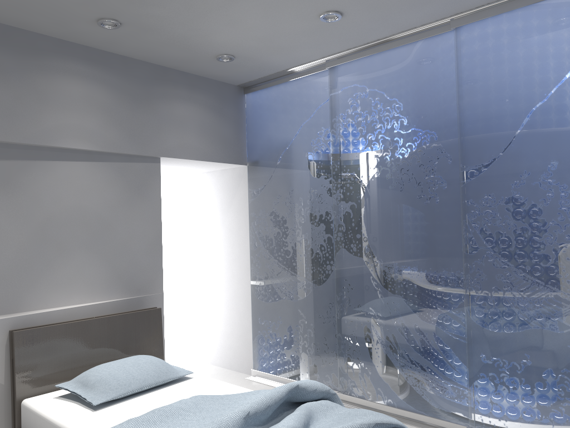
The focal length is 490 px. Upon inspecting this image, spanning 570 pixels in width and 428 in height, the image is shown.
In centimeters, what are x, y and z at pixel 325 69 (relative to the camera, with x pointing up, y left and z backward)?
(118, -33, -404)

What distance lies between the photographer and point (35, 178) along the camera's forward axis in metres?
3.32

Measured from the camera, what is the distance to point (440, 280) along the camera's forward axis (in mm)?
3343

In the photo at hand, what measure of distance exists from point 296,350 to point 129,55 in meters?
2.76

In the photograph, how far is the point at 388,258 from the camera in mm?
3615

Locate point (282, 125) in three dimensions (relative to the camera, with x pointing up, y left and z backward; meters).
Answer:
(0.79, 0.02, -4.38)

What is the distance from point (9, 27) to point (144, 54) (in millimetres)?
920

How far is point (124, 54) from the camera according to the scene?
12.3ft

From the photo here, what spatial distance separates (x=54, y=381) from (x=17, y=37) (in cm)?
222

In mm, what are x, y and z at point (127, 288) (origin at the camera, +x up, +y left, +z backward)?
(-572, 1202, -3772)

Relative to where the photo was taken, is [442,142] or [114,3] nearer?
[114,3]

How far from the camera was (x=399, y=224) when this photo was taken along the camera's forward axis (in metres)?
3.55

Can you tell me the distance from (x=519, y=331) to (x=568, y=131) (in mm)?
1202

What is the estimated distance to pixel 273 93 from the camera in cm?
446

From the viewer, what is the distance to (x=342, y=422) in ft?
7.54

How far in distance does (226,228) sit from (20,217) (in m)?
2.06

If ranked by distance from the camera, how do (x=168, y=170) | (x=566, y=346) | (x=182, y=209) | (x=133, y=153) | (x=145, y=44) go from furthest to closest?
(x=182, y=209), (x=168, y=170), (x=133, y=153), (x=145, y=44), (x=566, y=346)

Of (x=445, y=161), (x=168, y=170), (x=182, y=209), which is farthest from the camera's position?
(x=182, y=209)

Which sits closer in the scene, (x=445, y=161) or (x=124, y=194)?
(x=445, y=161)

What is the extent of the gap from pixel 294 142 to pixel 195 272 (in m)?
1.92

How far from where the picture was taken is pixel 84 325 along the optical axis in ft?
10.8

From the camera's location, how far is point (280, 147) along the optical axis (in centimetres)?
440

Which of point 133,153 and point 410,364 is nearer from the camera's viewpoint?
point 410,364
